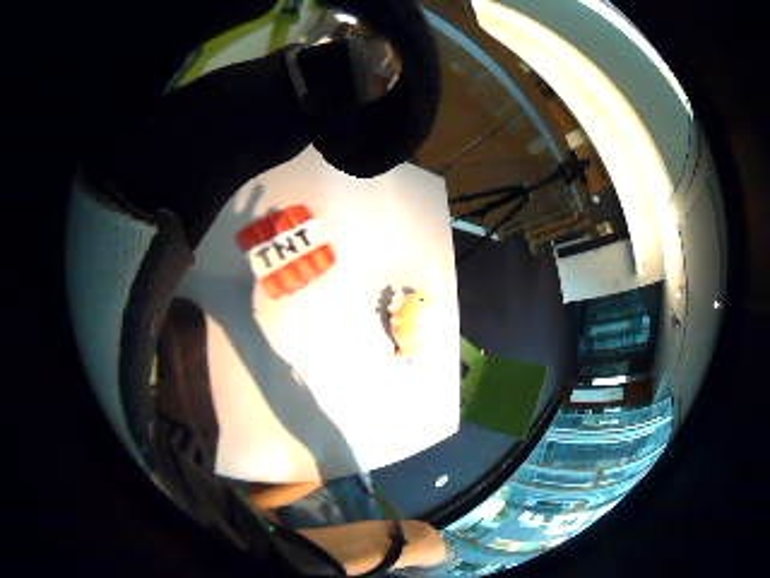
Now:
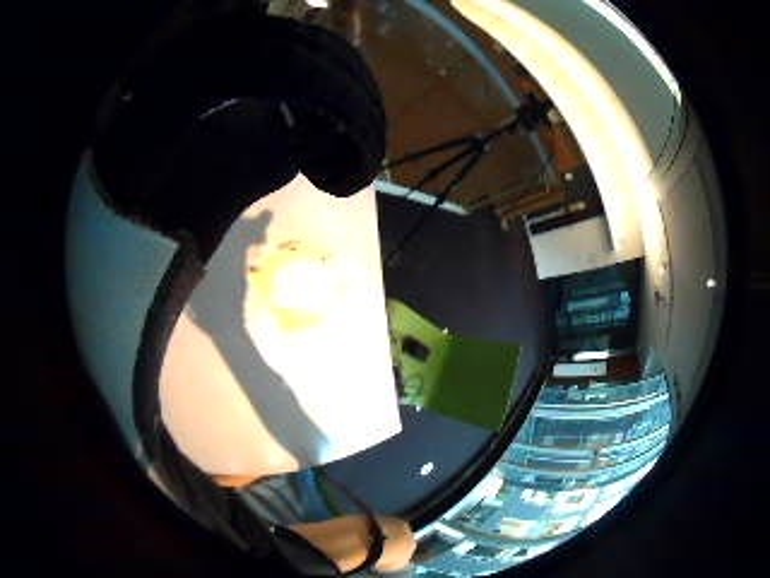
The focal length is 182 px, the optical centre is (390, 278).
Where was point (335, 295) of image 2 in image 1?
[429, 330]
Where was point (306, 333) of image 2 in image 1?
[411, 360]
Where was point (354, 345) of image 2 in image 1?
[438, 368]
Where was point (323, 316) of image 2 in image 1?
[422, 347]
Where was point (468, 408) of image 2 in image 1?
[499, 421]
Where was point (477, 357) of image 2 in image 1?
[510, 378]
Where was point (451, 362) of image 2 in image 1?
[486, 381]
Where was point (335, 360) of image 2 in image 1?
[426, 378]
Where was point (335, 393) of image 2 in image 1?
[423, 404]
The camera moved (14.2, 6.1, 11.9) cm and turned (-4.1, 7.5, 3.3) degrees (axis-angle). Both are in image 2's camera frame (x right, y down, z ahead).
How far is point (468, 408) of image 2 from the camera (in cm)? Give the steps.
Same point in image 1: (499, 421)
Lens distortion: too large to triangulate
Estimated depth ≈ 60.3 cm
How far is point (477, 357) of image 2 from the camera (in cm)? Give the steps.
Same point in image 1: (510, 378)
Lens distortion: too large to triangulate
Estimated depth ≈ 72.8 cm
